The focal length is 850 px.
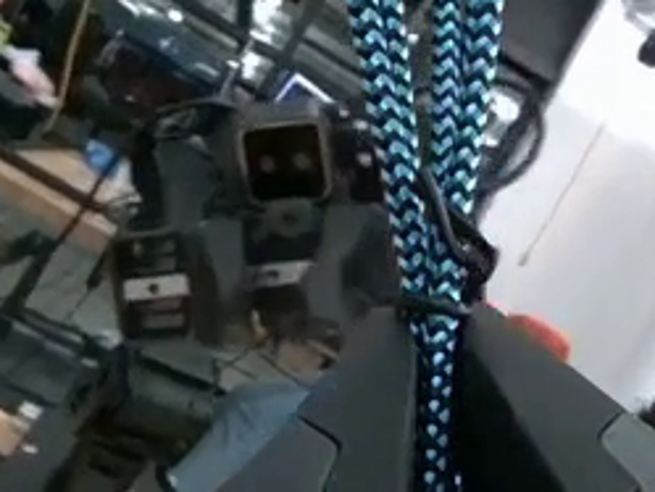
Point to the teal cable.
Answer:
(414, 32)

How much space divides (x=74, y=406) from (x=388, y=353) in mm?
588

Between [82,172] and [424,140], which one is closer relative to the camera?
[424,140]

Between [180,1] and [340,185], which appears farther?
[180,1]

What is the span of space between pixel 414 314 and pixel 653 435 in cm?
3.3

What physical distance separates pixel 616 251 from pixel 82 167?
3018mm

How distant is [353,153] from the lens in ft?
1.498

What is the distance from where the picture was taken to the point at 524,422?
73mm

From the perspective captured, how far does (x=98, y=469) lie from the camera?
616 mm

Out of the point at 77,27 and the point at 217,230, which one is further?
the point at 77,27

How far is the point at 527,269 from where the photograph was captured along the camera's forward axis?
4.552m

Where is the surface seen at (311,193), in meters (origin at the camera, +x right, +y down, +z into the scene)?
(-0.008, -0.027, 0.433)

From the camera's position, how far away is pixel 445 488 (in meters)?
0.095

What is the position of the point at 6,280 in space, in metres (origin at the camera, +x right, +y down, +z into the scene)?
(-1.046, 0.109, 2.809)

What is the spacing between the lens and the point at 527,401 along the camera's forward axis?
78 millimetres

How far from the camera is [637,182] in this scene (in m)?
4.447

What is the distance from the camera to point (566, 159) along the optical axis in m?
4.558

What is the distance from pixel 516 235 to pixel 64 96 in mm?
2441
